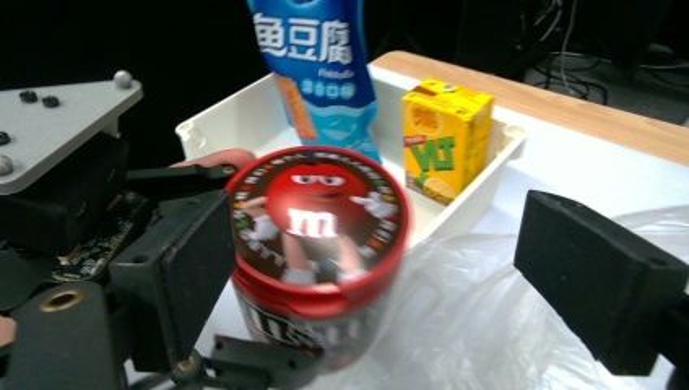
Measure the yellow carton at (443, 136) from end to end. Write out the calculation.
True span: about 10.7 cm
Edge pixels: (434, 199), (451, 85)
Span in the image = sqrt((451 - 434)^2 + (199 - 85)^2) = 115 px
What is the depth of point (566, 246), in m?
0.081
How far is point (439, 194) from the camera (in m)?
0.335
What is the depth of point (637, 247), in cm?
6.8
